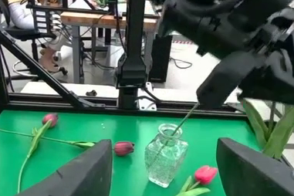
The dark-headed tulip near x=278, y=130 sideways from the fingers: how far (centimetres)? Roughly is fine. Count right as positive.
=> 18
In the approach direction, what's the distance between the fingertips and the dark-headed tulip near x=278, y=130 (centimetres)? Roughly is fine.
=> 21
